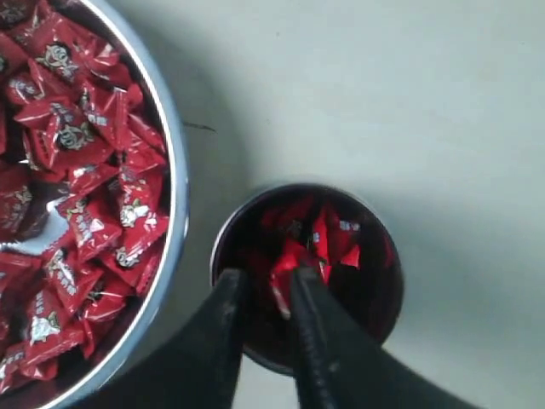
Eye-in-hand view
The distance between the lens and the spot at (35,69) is 21 centimeters.
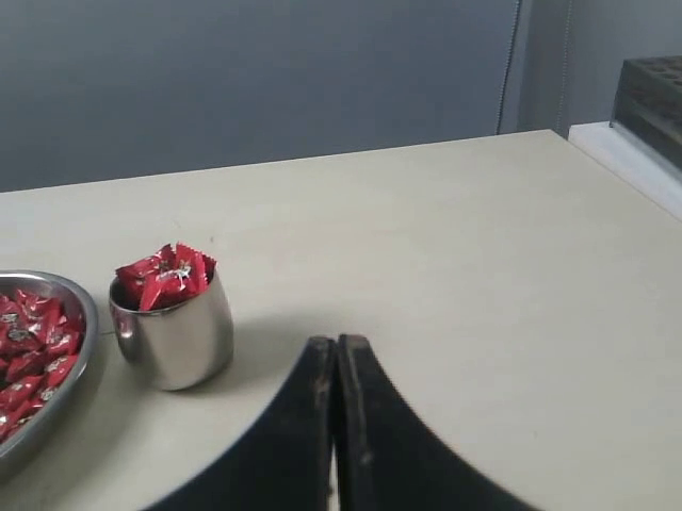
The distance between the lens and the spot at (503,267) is 45 centimeters.
